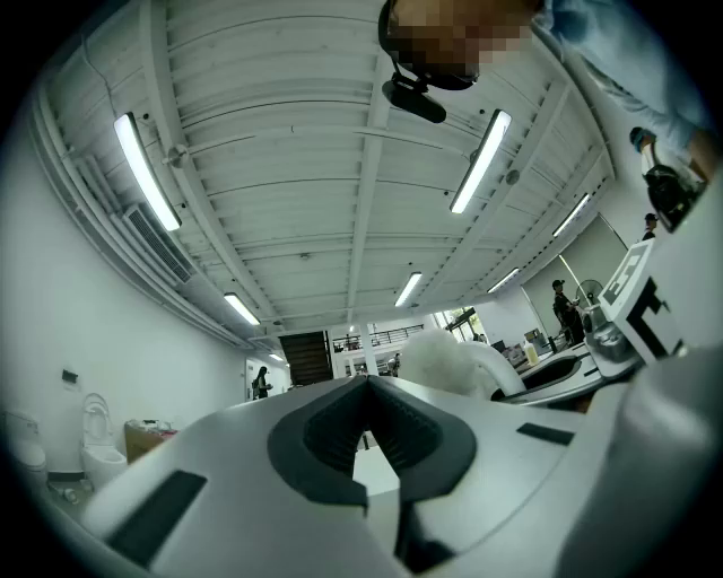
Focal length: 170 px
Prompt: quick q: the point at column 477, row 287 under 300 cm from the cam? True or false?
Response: false

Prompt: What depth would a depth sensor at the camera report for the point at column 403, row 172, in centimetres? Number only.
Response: 158

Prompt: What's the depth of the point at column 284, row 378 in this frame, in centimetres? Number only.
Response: 561

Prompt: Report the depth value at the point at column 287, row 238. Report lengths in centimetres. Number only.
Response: 205

